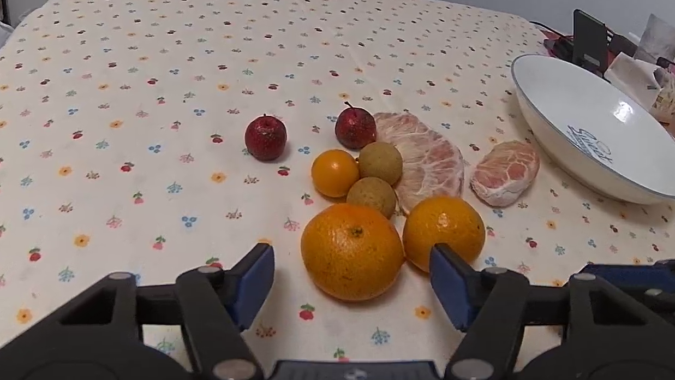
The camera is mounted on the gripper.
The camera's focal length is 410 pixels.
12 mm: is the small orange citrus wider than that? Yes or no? yes
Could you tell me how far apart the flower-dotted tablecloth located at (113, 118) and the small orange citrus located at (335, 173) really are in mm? about 144 mm
